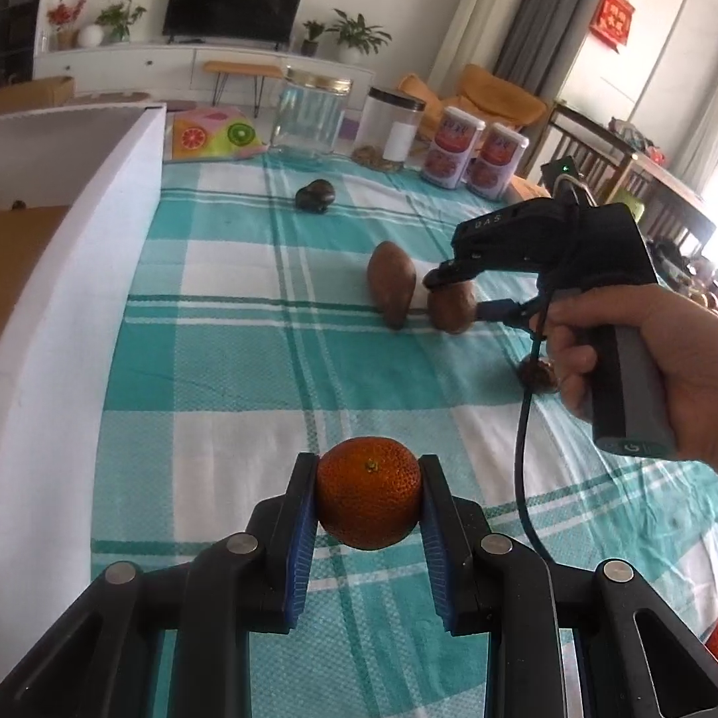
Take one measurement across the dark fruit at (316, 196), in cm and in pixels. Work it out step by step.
Real span: about 4.2 cm
Endpoints: (294, 196), (335, 196)
Span in pixels = 335 - 294 = 41 px
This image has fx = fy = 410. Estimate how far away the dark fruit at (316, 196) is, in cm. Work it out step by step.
Distance = focal length * real span / span in pixels = 410 * 4.2 / 41 = 42.0 cm
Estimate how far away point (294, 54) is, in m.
2.12
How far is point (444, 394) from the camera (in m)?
0.28
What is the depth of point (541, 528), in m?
0.23
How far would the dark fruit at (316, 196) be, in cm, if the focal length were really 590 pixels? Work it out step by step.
Distance = focal length * real span / span in pixels = 590 * 4.2 / 41 = 60.4 cm
